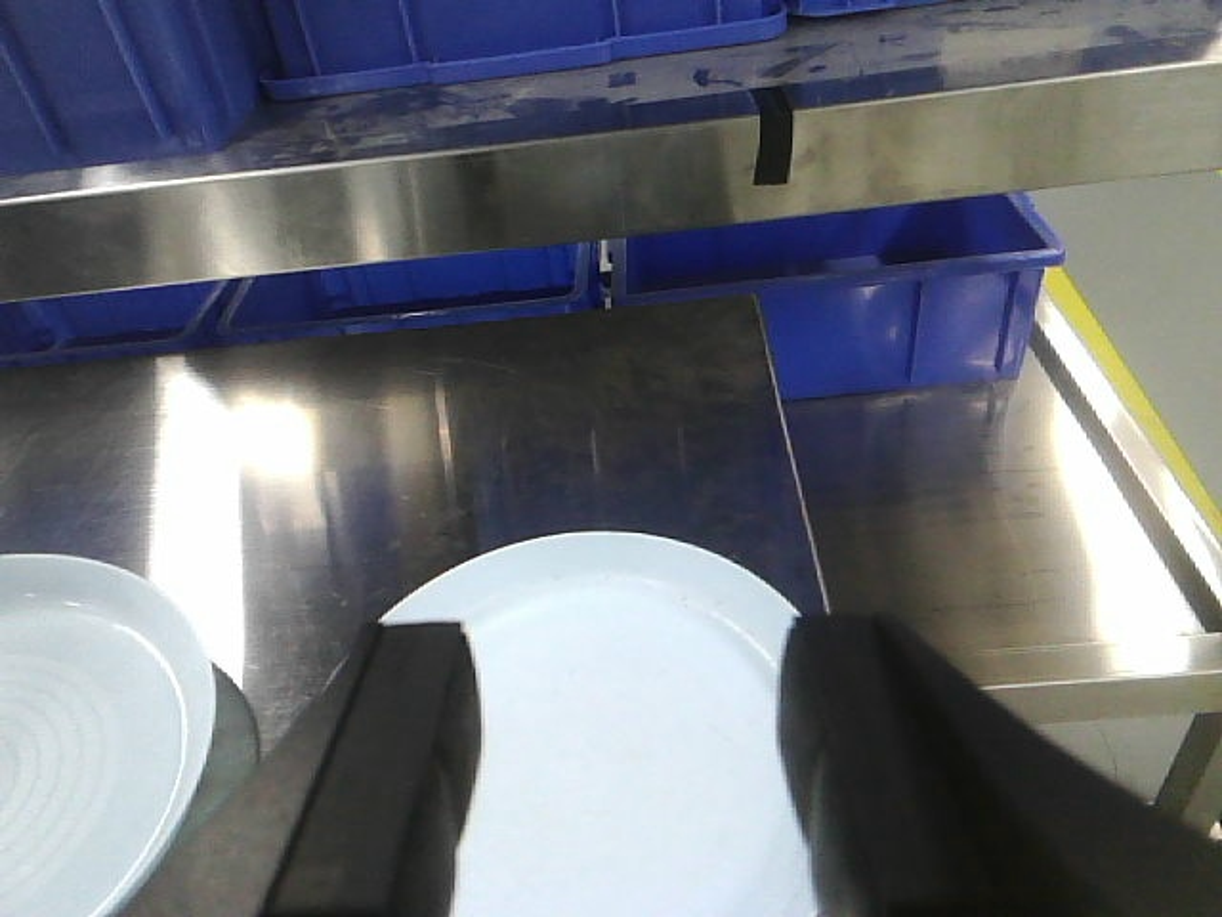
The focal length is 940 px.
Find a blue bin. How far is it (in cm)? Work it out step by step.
Location: (527, 281)
Edges: (222, 313), (596, 275)
Span in pixels = √((596 − 222)² + (313 − 275)²) = 376 px
Physical span ≈ 44.5 cm
Distance = focal length × physical span / span in pixels = 940 × 44.5 / 376 = 111.2 cm
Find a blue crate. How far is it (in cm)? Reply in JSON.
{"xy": [888, 297], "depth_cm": 101.7}
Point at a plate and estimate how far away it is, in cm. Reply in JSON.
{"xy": [631, 797], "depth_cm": 31.1}
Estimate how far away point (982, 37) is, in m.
0.562
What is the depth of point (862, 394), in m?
1.115
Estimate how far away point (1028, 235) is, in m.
1.045
